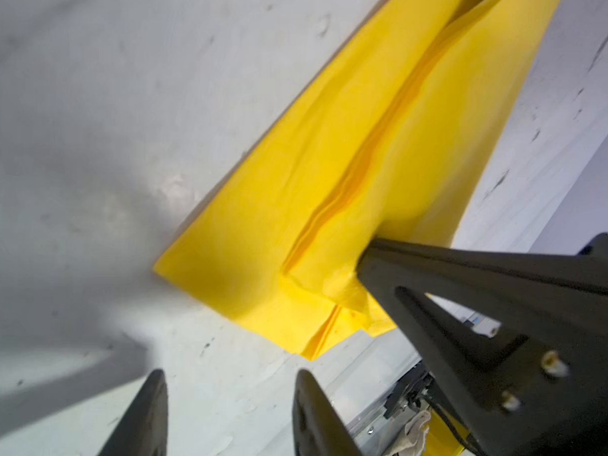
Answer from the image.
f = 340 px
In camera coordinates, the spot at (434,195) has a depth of 149 mm.
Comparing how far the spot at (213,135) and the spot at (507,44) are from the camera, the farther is the spot at (507,44).
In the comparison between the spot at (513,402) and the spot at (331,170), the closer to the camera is the spot at (331,170).
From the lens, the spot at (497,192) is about 279 mm away.
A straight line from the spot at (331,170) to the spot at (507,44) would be 66 mm long.
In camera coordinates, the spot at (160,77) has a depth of 54 mm.
